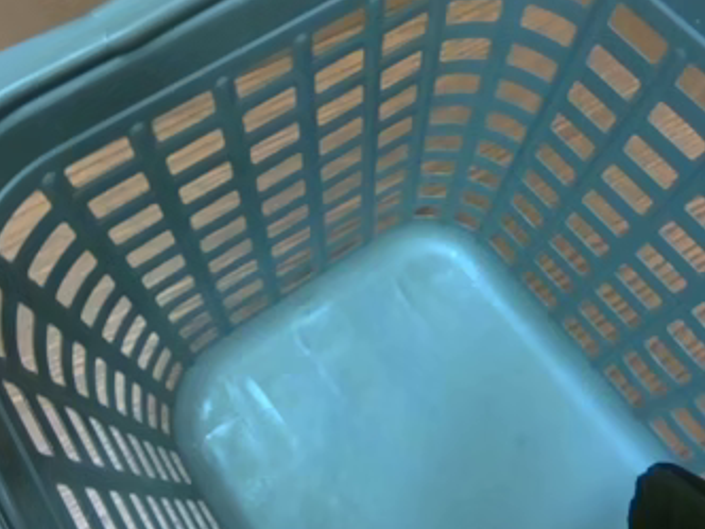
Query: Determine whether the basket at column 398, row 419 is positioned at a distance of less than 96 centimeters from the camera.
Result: Yes.
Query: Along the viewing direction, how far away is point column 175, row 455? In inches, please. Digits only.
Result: 14.5
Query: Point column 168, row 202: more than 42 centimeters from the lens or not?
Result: No.
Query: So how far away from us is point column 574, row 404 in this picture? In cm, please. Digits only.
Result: 41.7
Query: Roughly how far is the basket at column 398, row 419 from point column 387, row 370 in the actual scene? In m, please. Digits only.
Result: 0.029
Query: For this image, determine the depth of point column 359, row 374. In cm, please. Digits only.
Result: 41.8
